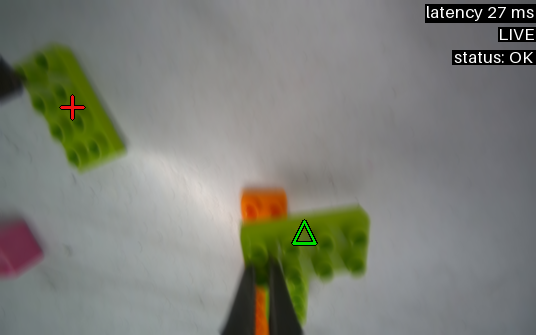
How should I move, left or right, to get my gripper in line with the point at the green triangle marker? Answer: Right.
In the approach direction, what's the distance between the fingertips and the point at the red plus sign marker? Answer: 2.1 in.
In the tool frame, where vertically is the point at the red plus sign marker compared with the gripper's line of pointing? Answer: 2.7 in up.
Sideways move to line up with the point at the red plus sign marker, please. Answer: 4.6 in to the left.
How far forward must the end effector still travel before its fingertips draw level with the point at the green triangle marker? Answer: 0.3 in.
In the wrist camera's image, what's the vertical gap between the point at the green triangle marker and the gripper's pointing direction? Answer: 0.8 in up.
